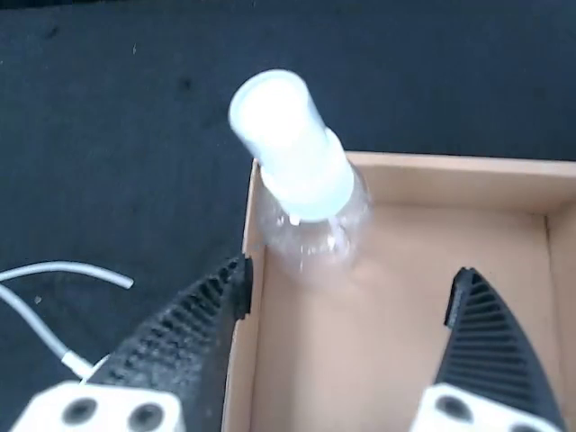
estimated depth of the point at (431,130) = 0.256 m.
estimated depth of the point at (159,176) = 0.262 m.
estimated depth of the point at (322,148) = 0.109 m.
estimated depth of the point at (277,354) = 0.223 m.
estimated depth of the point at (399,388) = 0.213 m.
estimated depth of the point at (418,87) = 0.265 m.
